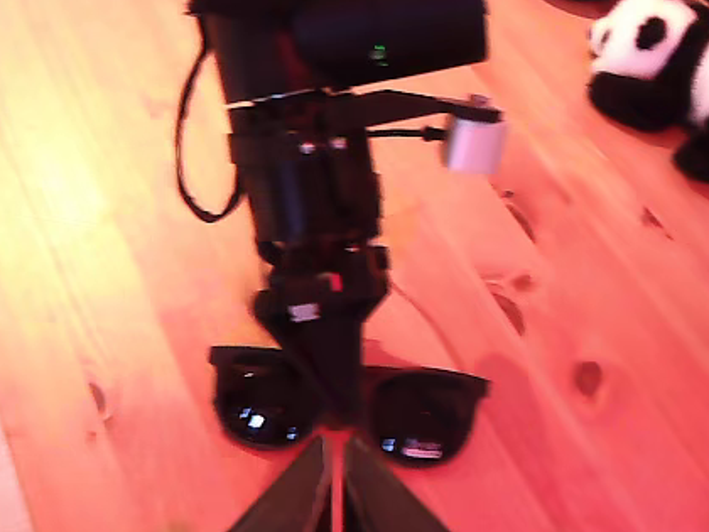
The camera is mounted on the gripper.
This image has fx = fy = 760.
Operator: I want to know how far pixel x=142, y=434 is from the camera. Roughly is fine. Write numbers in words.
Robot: thirty-eight centimetres
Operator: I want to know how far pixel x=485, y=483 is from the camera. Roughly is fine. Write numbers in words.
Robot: thirty-nine centimetres
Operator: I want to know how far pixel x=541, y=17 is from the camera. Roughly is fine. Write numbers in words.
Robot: sixty-three centimetres
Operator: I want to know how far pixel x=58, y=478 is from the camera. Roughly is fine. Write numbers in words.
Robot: thirty-six centimetres
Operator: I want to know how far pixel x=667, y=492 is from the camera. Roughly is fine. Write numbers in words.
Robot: forty-one centimetres
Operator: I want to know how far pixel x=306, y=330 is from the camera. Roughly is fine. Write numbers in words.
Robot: thirty-four centimetres
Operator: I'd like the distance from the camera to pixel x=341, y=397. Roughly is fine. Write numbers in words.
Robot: thirty-six centimetres
